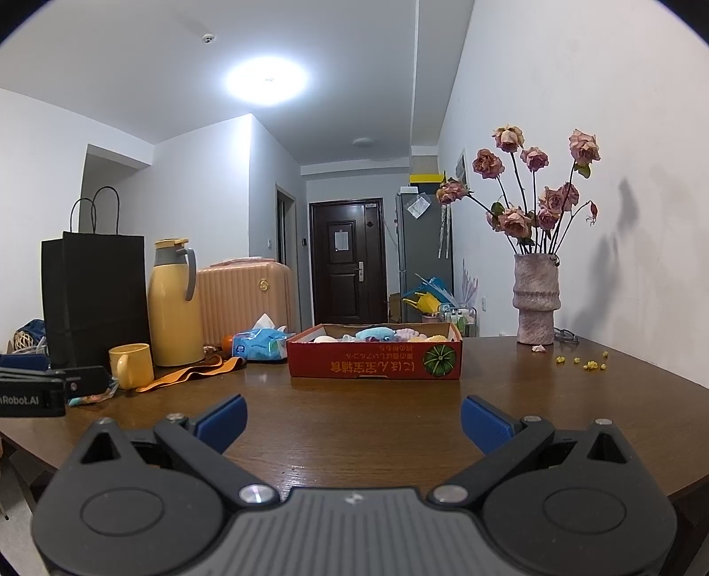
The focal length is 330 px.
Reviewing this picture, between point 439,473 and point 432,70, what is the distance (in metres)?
2.768

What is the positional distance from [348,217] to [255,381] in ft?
15.622

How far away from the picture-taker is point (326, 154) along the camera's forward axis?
4.319 meters

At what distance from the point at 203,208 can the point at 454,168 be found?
249.9 cm

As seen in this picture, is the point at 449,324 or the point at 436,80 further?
the point at 436,80

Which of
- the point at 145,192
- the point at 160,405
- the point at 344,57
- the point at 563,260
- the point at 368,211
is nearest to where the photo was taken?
the point at 160,405

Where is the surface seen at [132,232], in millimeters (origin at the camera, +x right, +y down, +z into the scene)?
(-2631, -1030, 3126)

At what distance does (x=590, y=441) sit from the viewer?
6.6 cm

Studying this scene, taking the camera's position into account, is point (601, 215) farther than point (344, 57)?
No

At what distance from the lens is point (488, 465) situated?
2.56 inches

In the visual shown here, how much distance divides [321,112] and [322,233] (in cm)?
225.4

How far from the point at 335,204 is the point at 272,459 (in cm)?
511.3

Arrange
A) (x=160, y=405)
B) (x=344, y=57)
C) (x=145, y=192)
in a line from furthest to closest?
(x=145, y=192) > (x=344, y=57) > (x=160, y=405)

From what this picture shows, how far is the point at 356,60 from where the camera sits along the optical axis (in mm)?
2073

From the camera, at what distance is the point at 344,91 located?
2.591 meters

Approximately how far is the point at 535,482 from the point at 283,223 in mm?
4492

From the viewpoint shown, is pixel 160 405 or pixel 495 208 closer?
pixel 160 405

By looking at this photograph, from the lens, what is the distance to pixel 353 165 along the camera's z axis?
15.252 ft

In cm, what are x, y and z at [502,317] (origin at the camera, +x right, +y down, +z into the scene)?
(80.8, -1.1, 169.5)

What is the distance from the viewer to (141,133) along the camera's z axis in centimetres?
264.5

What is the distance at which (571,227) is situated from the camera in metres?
0.861

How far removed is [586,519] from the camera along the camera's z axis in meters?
0.040

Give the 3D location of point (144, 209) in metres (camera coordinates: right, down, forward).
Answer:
(-2.445, -1.272, 3.079)
